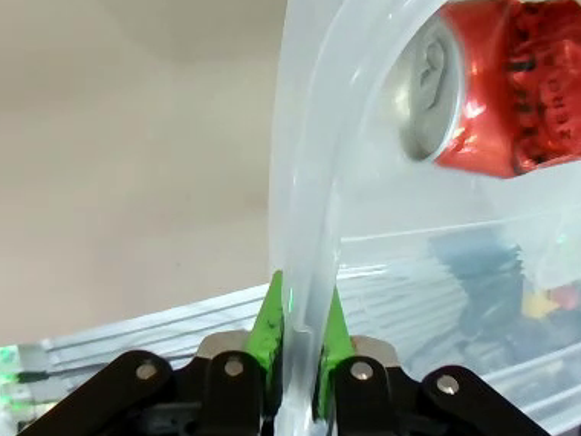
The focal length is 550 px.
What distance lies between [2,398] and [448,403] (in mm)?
529

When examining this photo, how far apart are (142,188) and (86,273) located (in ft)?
0.25

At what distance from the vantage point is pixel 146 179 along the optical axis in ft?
1.02

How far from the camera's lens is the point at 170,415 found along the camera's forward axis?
0.369 feet

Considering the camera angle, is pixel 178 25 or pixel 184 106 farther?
pixel 184 106

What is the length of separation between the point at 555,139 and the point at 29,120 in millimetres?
245

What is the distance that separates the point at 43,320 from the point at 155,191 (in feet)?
0.43

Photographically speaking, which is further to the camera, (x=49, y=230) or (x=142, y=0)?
(x=49, y=230)

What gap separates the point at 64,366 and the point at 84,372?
0.03 meters

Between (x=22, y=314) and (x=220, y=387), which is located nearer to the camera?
(x=220, y=387)

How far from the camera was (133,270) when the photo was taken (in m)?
0.35

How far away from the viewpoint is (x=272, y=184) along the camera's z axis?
0.34 m

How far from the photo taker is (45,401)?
560 mm

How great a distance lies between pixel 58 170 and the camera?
0.29 metres

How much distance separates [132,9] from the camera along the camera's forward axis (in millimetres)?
244

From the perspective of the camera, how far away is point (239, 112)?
0.30 m

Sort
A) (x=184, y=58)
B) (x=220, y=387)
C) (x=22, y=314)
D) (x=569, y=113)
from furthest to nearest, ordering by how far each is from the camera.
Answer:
(x=22, y=314)
(x=184, y=58)
(x=569, y=113)
(x=220, y=387)

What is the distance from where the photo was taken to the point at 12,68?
23.9 cm

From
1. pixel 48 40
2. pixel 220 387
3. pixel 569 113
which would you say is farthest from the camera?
pixel 48 40

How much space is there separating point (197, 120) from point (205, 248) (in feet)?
0.33

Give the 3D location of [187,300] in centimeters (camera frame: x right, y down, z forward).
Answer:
(-7.4, 6.0, 39.5)

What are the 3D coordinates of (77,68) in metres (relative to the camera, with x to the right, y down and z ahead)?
(-0.105, -0.073, 0.252)

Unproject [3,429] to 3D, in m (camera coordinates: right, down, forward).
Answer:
(-0.290, 0.223, 0.490)
